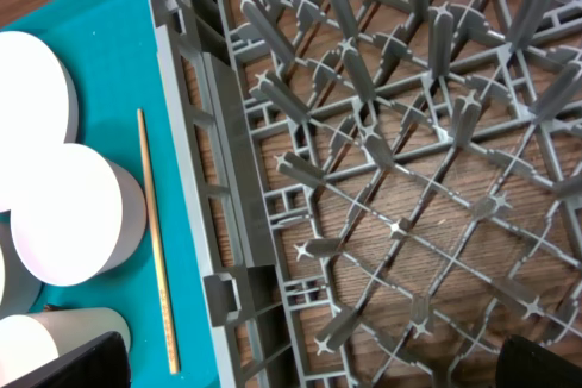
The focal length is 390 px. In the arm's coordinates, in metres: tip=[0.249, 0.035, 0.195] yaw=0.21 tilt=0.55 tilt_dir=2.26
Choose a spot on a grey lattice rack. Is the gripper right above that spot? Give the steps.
Grey lattice rack: pixel (201, 179)
Where the gripper would land: (384, 274)
Error right in the picture ≈ -0.101 m
Error up in the picture ≈ 0.062 m
Picture right, in the arm's axes = (cos(yaw), sin(yaw)) = (cos(0.21), sin(0.21)) = (0.978, 0.208)
Picture up, in the arm's axes = (-sin(yaw), cos(yaw)) = (-0.208, 0.978)
Move = error right × picture right + error up × picture up = -0.101 × (0.978, 0.208) + 0.062 × (-0.208, 0.978) = (-0.112, 0.040) m
Goal = tip + move = (0.249, 0.035) + (-0.112, 0.040) = (0.137, 0.075) m
Distance to move = √((-0.112)² + 0.040²) = 0.119 m
Lined up (within 0.02 m)? 0.119 ≥ 0.02, so no
